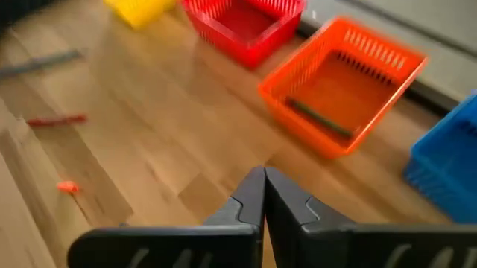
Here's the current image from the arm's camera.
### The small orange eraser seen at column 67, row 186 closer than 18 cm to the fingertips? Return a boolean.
false

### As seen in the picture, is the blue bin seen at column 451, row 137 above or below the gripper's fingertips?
above

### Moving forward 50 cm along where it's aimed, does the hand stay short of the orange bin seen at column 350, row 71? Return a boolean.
false

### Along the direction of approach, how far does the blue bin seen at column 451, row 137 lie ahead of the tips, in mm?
about 152 mm

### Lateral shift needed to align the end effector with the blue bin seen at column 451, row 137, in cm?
21.9 cm to the right

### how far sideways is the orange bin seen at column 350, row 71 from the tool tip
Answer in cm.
13.0 cm to the right

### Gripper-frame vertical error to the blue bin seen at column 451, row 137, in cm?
4.0 cm down

